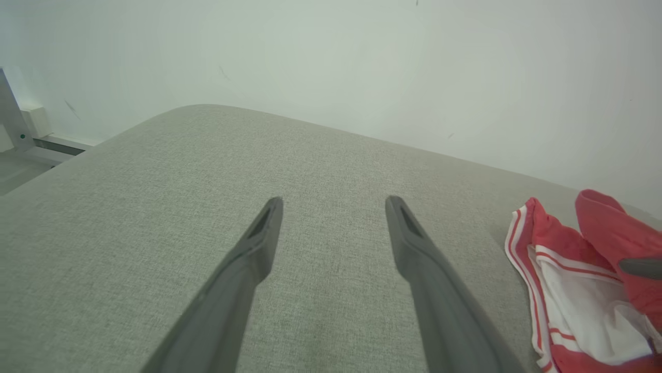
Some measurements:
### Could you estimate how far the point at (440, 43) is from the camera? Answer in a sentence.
The depth is 52 centimeters.

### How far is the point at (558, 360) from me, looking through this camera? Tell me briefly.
About 17 centimeters from the camera.

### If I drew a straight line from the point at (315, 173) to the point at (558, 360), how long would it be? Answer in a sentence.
They're about 27 centimeters apart.

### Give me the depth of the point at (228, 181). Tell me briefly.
27 centimeters.

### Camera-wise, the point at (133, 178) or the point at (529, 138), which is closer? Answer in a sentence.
Pretty sure it's the point at (133, 178).

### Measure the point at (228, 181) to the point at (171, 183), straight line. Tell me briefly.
Estimated: 5 centimeters.

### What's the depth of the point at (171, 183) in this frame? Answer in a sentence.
The point at (171, 183) sits about 25 centimeters away.

